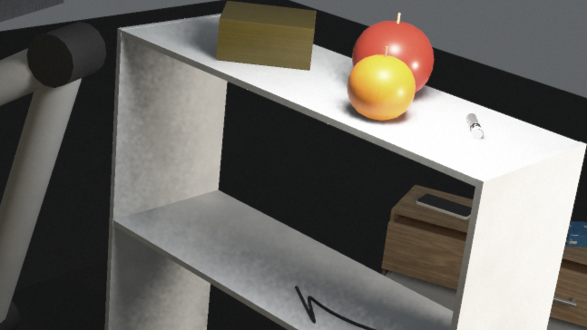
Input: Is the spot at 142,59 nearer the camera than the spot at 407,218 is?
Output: yes
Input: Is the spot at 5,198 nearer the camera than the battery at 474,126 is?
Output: no
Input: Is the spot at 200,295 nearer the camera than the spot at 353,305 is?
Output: no
